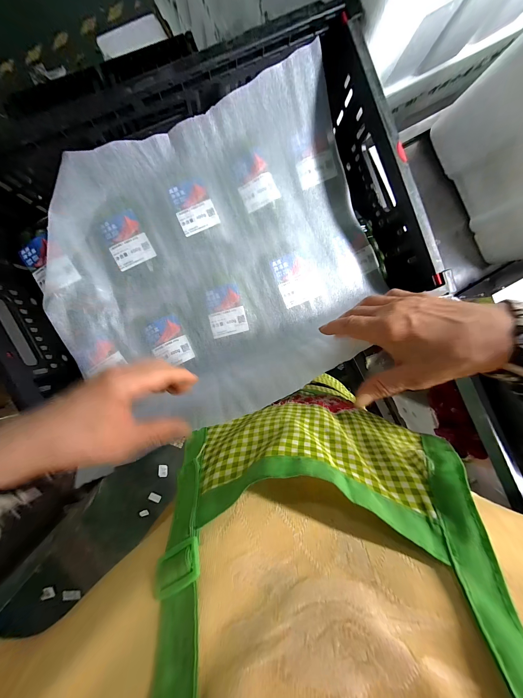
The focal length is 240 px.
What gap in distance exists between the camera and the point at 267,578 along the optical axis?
14.3 cm

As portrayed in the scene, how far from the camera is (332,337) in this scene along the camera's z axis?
1.043 feet

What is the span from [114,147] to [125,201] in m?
0.07

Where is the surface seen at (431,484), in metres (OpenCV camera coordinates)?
(0.119, 0.095, 0.170)

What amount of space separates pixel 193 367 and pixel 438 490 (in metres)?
0.32

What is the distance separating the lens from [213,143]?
0.37 metres

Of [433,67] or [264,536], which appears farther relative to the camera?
[433,67]

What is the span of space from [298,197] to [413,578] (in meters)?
0.45

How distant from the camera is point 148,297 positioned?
1.269 feet

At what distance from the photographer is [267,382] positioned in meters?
0.28

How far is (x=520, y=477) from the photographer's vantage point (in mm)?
525

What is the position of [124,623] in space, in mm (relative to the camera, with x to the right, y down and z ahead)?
(-76, 152, 135)

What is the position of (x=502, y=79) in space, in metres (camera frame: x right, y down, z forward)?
(0.335, -0.375, 0.339)

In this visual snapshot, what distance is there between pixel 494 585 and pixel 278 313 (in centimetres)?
33.6

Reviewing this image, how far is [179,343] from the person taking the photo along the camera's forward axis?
0.39 meters

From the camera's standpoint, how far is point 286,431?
20.5 centimetres

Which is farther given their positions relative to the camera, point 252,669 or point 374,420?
point 374,420

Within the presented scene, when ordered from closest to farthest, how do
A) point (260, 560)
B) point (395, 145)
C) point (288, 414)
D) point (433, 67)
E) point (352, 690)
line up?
1. point (352, 690)
2. point (260, 560)
3. point (288, 414)
4. point (395, 145)
5. point (433, 67)

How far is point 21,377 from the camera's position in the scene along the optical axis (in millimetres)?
314

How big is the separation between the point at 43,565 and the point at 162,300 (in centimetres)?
128.0

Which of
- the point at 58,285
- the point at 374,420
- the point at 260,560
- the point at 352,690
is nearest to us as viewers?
the point at 352,690

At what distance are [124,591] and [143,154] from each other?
19.22 inches

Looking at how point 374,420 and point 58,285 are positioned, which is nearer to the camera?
point 374,420
